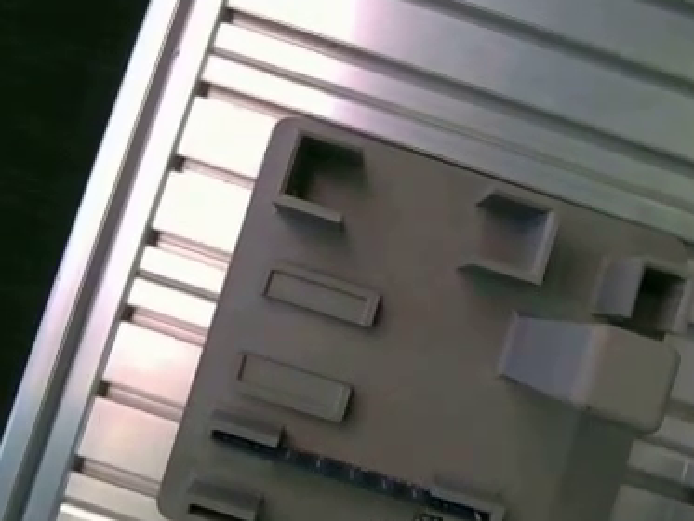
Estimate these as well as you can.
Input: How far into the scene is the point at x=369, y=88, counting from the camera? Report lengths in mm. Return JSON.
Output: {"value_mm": 378}
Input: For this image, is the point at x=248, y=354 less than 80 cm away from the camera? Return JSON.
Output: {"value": true}
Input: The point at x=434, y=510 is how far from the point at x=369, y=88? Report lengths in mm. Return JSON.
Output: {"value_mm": 211}
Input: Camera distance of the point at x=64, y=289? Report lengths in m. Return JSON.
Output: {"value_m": 0.370}
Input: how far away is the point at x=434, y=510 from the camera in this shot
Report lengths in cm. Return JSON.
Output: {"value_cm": 34.7}
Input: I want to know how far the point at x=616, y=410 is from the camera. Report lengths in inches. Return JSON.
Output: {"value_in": 8.9}
